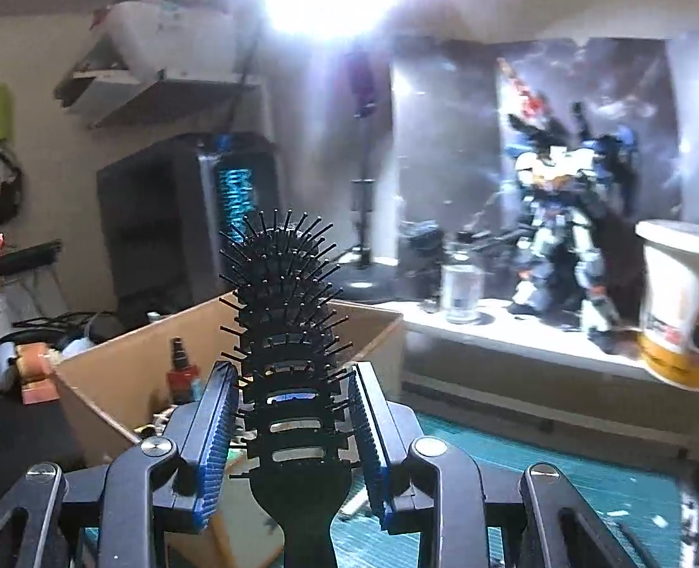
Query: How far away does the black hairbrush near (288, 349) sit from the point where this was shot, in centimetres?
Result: approximately 12.5 centimetres
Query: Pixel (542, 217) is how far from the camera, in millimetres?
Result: approximately 427 millimetres
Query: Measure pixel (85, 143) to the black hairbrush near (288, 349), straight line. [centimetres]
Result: approximately 107.3 centimetres
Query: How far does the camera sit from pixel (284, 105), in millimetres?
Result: approximately 726 millimetres
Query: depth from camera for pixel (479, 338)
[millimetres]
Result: approximately 451 millimetres
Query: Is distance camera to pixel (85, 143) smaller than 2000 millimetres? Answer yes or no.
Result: yes
